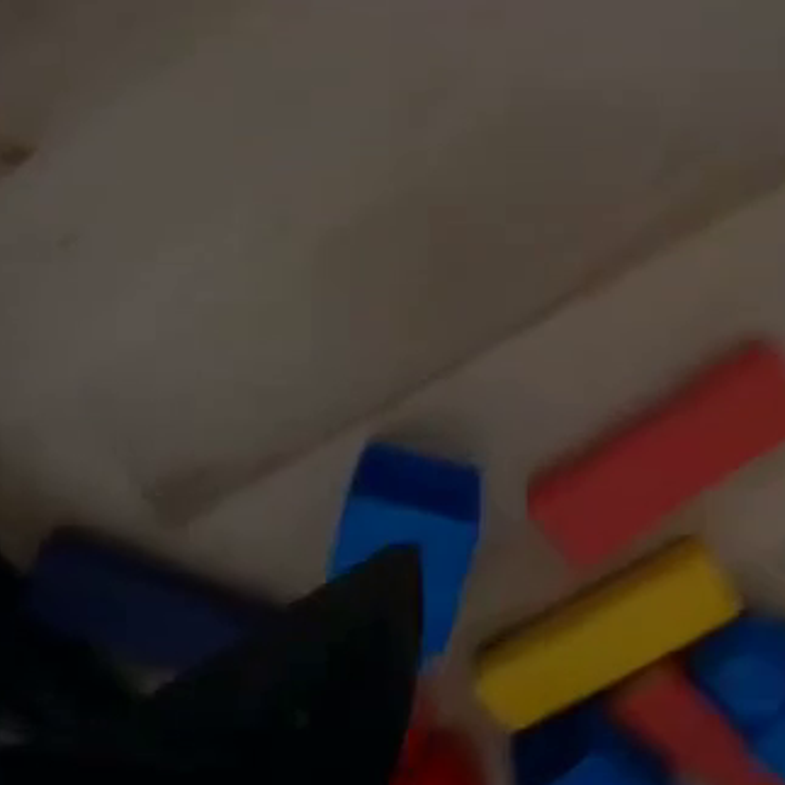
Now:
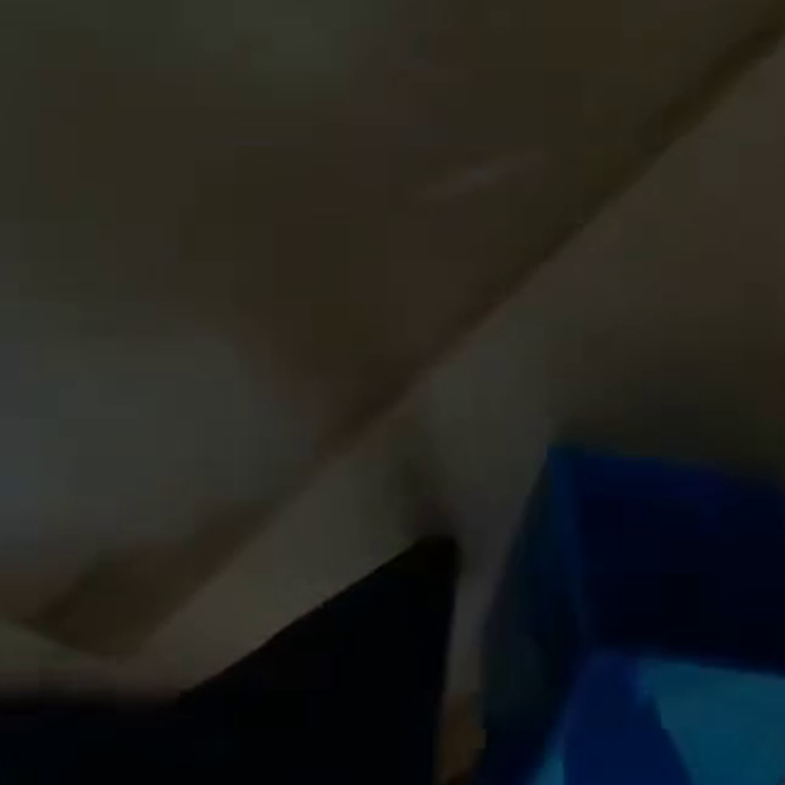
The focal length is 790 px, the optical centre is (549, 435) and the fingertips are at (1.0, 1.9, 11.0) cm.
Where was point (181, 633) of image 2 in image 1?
[213, 522]
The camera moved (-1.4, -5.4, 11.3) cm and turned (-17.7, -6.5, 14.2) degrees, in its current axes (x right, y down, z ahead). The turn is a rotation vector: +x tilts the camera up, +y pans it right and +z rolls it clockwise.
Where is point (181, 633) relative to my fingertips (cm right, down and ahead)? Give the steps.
In image 1: (213, 522)
Lens distortion: small
Without the rotation = (213, 522) rotated by (17.7, 6.5, -14.2) degrees = (315, 346)
Disparity in y = 346 - 633 = -287 px
Pixels from centre = 346 - 435 = -89 px
Depth = (focal length * move down - pixels from centre * move ahead) / disparity = (790 * (-5.4) - (-89) * 11.3) / (-287) = (-4266 - (-1005.7)) / (-287) = -3260.3 / (-287) = 11.4 cm
Right of the camera = (x - centre x) * depth / focal length = (181 - 549) * 11.4 / 790 = -5.3 cm
Down from the camera = (y - centre y) * depth / focal length = (633 - 435) * 11.4 / 790 = 2.9 cm
From the fingertips = (right, down, depth) - fingertips = (-5.3, 2.9, 11.4) - (1.0, 1.9, 11.0) = (-6.3, 1.0, 0.4) cm
Between the fingers? no
